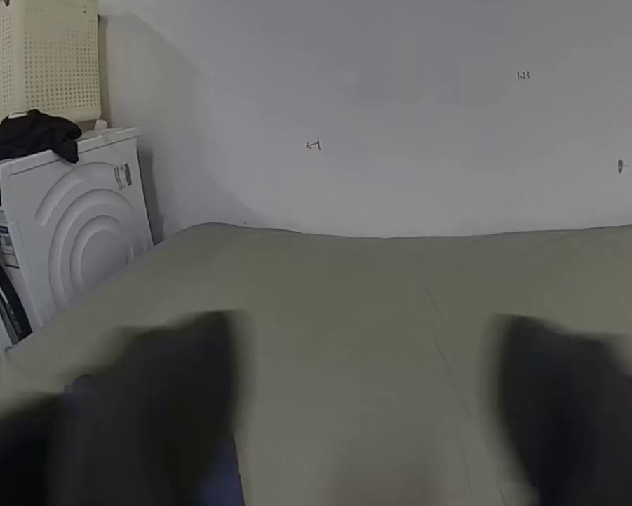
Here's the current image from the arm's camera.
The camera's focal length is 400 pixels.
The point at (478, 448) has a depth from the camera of 0.46 metres.
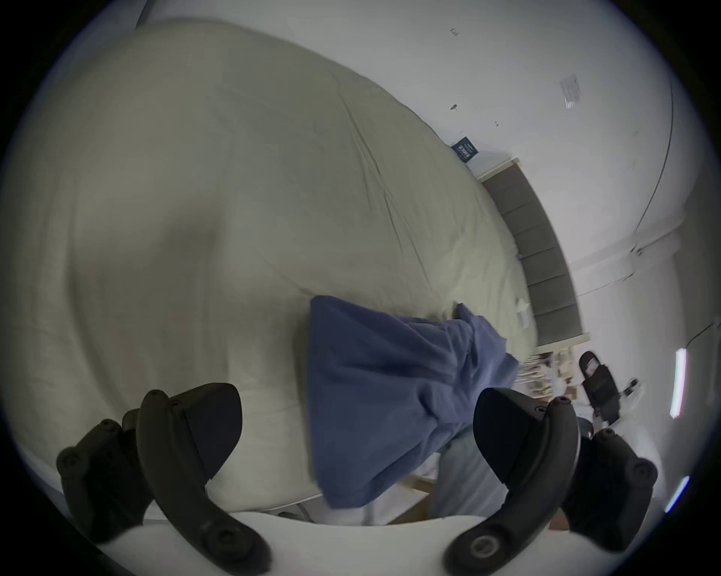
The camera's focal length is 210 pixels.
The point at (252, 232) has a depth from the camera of 0.15 metres.
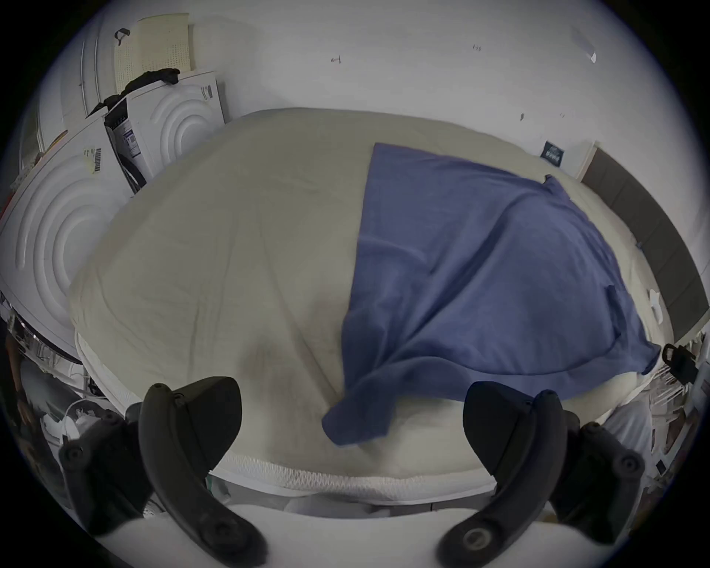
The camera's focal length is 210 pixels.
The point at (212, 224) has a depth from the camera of 0.23 metres.
